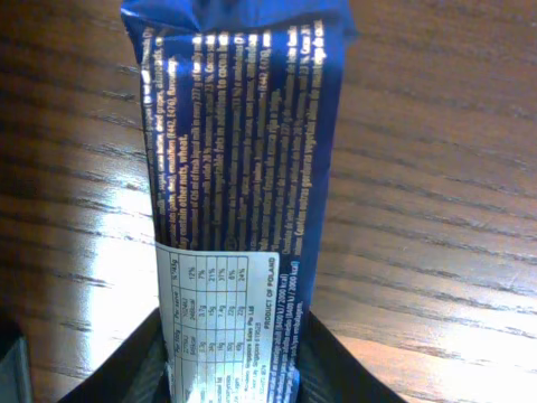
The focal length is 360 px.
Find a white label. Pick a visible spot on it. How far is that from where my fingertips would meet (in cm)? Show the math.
Where the fingertips would meet: at (224, 333), depth ≈ 9.5 cm
White label: at (217, 284), depth ≈ 6.7 cm
Forward = object depth - fingertip depth = 6.7 - 9.5 = -2.8 cm
Right of the fingertips ≈ -0.1 cm
Down from the fingertips ≈ -1.9 cm
Total distance = √(forward² + right² + down²) = √((-2.8)² + (-0.1)² + (-1.9)²) = 3.4 cm
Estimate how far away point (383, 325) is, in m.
0.097
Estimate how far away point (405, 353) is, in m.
0.101
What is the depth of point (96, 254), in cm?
8.9
